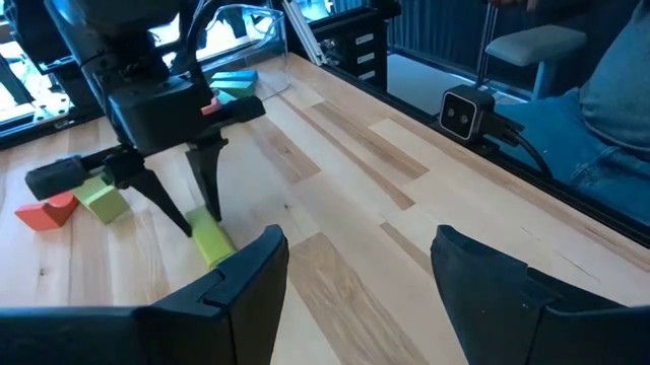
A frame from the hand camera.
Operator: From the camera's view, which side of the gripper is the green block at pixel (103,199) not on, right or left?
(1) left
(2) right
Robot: (2) right
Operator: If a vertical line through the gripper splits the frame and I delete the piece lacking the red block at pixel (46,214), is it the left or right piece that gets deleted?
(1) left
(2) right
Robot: (2) right
